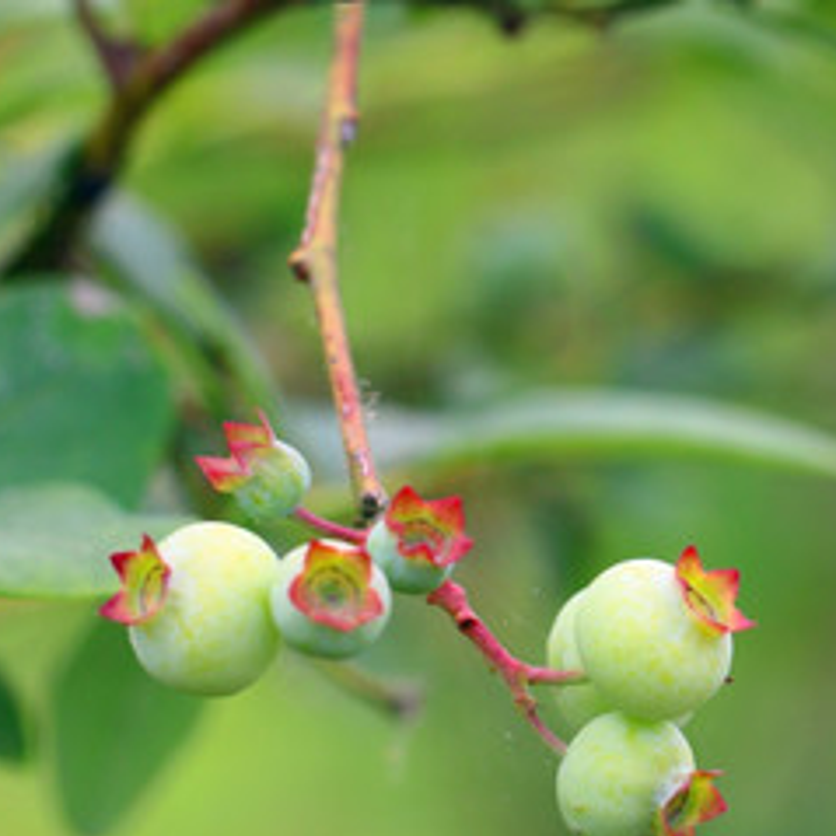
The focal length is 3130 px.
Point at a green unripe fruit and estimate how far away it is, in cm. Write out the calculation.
Pixel: (211, 613)
Endpoints: (194, 690), (229, 526)
Size in the image = sqrt((229 - 194)^2 + (690 - 526)^2) = 168 px
Physical size ≈ 1.0 cm
Distance from the camera = focal length * physical size / size in the image = 3130 * 1.0 / 168 = 18.6 cm
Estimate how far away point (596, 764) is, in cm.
19.3
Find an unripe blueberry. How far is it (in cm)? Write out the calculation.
Pixel: (659, 634)
Endpoints: (592, 683), (736, 575)
Size in the image = sqrt((736 - 592)^2 + (683 - 575)^2) = 180 px
Physical size ≈ 1.1 cm
Distance from the camera = focal length * physical size / size in the image = 3130 * 1.1 / 180 = 19.1 cm
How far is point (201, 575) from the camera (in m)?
0.194
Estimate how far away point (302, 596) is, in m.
0.191
